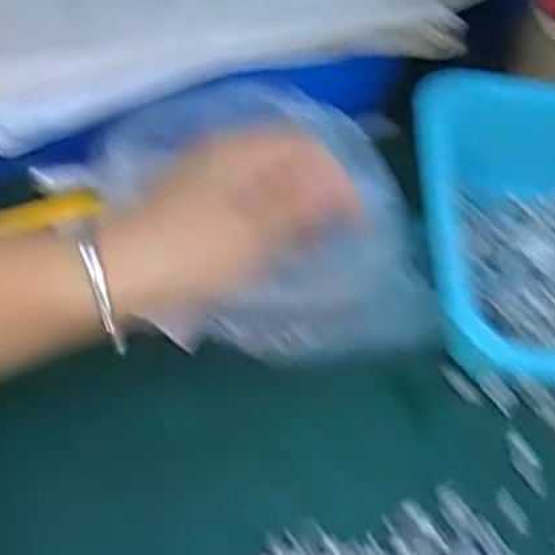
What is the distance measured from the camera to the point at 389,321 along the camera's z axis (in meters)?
0.461

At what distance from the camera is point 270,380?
450mm

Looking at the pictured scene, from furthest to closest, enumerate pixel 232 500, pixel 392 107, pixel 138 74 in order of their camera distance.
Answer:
pixel 392 107 → pixel 232 500 → pixel 138 74

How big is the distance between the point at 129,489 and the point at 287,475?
83mm

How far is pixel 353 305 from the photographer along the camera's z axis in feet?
1.501

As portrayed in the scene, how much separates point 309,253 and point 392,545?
0.150 metres

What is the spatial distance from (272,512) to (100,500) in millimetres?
90

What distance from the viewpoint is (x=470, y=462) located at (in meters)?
0.445

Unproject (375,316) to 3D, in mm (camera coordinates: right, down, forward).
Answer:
(54, 20, 460)

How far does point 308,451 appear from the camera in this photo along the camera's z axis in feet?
1.471

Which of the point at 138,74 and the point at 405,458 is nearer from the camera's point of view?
the point at 138,74

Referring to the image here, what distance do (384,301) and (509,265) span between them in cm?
9.2

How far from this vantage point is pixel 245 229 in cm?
33.5

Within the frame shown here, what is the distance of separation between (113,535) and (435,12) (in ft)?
1.084

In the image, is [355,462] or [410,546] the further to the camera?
[355,462]

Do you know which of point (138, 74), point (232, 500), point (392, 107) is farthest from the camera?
point (392, 107)

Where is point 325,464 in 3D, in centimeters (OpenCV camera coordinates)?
(2.5, 9.8, 44.8)

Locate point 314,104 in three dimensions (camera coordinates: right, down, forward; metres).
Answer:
(0.022, -0.103, 0.471)

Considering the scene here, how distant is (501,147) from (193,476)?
10.71 inches

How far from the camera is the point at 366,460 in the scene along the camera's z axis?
44.7cm

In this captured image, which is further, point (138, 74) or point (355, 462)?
point (355, 462)

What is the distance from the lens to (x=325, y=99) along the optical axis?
478 millimetres

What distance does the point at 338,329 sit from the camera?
0.454m
